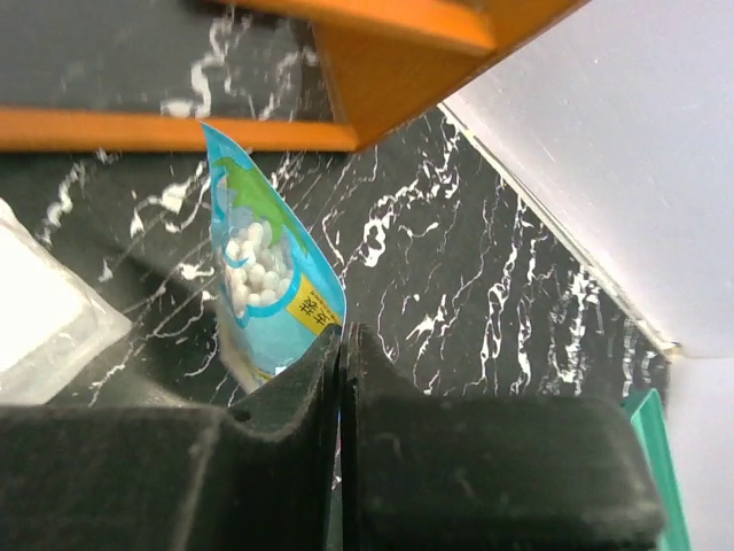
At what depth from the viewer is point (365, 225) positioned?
375 millimetres

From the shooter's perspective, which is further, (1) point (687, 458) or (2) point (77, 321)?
(1) point (687, 458)

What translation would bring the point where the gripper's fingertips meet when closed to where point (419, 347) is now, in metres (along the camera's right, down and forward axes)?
(0.052, 0.041, 0.237)

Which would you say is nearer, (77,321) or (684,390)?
(77,321)

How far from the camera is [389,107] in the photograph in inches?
12.65

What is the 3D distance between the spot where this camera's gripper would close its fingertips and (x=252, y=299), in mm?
35

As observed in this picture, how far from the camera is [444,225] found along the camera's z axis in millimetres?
432

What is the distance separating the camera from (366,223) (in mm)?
376

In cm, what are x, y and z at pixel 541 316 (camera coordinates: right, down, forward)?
(19.4, 4.1, 50.2)

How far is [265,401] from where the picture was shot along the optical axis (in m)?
0.08

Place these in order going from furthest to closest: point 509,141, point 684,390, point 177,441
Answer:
point 684,390, point 509,141, point 177,441

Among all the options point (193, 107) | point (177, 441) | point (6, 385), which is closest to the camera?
point (177, 441)

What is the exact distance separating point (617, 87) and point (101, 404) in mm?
482

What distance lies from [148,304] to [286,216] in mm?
158

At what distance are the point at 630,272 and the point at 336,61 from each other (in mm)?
485

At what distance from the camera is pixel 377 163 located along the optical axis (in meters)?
0.40

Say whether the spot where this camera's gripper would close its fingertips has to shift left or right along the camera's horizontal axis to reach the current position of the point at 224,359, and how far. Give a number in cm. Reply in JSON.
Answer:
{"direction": "left", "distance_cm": 8.4}

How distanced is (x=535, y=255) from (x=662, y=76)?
0.675 ft

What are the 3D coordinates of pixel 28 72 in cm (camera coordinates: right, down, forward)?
(-19.0, -11.5, 24.9)

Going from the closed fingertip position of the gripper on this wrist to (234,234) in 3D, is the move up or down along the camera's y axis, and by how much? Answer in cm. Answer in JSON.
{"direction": "up", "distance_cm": 3.2}

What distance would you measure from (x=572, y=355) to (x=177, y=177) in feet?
1.51

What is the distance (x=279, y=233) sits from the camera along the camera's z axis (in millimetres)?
154

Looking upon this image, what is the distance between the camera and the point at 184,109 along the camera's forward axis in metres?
0.30

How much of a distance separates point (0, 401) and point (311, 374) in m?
0.21

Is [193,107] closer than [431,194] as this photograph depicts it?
Yes

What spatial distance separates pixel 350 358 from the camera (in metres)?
0.11

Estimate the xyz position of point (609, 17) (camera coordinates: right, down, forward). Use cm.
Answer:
(20.2, -21.8, 37.2)
